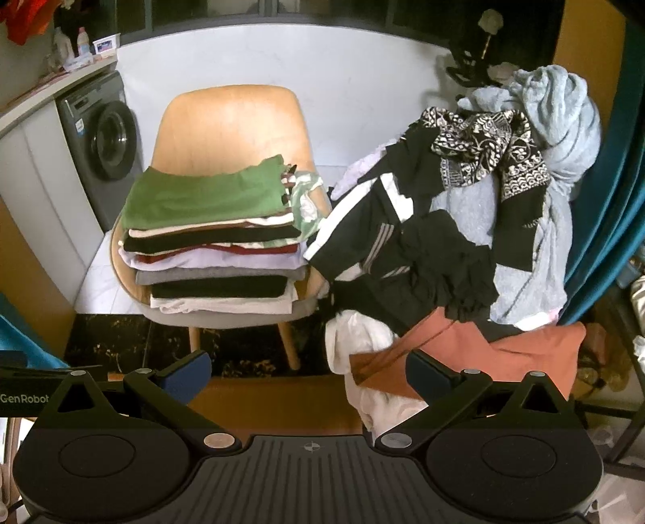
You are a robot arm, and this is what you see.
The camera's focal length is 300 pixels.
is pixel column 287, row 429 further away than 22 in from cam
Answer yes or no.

yes

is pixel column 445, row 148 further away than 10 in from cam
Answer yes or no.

yes

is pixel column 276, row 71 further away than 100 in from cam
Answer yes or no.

no

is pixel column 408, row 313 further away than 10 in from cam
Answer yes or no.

yes

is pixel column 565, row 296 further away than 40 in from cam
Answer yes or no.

no

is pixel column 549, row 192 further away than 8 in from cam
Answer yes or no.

yes

